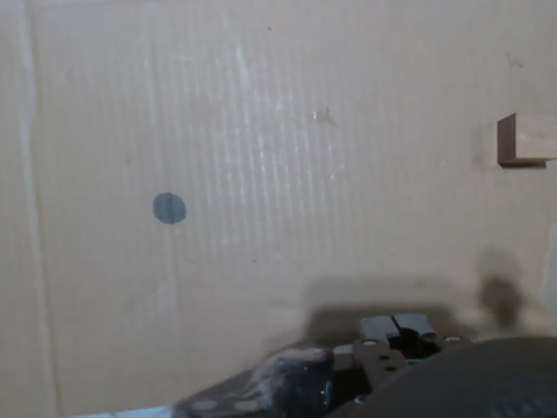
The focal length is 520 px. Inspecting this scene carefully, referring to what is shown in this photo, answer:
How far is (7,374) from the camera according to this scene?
358 millimetres

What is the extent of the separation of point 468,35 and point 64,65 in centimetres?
27.7

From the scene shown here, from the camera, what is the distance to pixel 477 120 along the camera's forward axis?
36.1 centimetres

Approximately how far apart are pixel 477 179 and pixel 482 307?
8.9 centimetres

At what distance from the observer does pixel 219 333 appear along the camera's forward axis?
0.358 m

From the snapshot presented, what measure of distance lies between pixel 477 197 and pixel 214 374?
8.56 inches

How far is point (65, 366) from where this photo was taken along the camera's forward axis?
358 mm

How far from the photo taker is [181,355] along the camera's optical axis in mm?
358

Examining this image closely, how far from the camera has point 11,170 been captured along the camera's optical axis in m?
0.361

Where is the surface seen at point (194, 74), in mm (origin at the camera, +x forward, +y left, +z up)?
(362, 57, 91)

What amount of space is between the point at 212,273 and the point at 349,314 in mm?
98

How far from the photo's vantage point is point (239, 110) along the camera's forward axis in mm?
362

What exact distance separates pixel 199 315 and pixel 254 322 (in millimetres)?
38

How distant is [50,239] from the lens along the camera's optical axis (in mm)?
360

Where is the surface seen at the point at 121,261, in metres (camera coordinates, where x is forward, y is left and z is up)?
(0.360, 0.106, -0.036)

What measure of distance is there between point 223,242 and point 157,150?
77 millimetres

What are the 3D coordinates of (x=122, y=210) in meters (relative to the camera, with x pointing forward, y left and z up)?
(0.361, 0.105, -0.001)

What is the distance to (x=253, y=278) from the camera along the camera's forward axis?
1.179 feet
